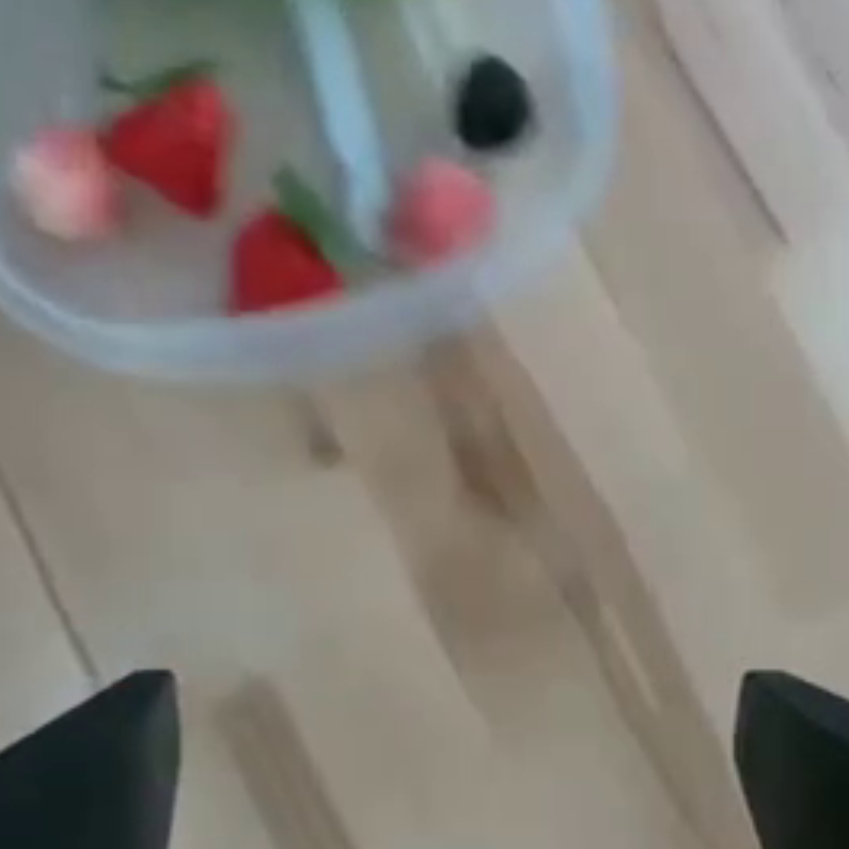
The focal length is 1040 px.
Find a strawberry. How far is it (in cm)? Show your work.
Location: (171, 136)
Endpoints: (103, 134), (231, 142)
Size in pixels = sqrt((231 - 103)**2 + (142 - 134)**2) = 128 px
Actual size ~ 3.2 cm
Depth = focal length * actual size / size in pixels = 1040 * 3.2 / 128 = 26.0 cm
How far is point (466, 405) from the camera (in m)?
0.29
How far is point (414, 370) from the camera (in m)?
0.29
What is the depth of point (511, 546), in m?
0.29
